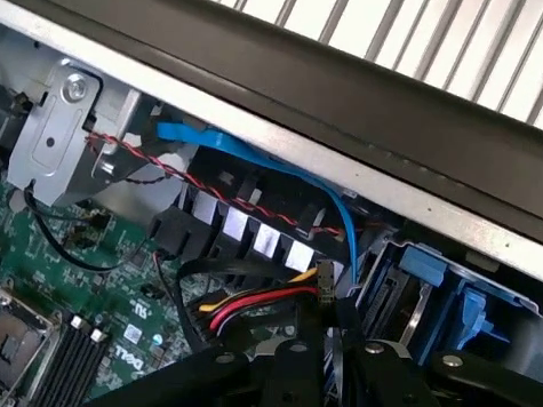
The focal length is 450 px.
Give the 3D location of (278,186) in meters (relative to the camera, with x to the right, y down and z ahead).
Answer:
(0.004, -0.009, 0.241)

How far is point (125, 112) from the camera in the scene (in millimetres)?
202

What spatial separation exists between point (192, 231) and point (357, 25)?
0.21 metres

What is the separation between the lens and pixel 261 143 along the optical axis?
0.574 feet

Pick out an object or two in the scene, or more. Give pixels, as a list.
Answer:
- blue carriers [447,285]

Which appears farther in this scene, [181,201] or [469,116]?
[181,201]

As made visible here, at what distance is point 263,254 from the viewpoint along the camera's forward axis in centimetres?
25.2

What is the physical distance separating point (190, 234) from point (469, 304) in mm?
155

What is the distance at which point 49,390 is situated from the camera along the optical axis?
37.6 centimetres

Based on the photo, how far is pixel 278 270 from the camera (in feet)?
0.80

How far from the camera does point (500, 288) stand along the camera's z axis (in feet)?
0.56

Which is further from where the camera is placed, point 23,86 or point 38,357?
point 38,357

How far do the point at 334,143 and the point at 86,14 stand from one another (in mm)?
127

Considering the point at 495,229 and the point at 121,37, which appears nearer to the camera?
the point at 495,229

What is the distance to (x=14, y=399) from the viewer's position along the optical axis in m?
0.39

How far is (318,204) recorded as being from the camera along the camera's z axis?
233 millimetres

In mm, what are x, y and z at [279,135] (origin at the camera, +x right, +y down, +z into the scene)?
(3, -26, 173)

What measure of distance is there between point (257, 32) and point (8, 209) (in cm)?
32.5
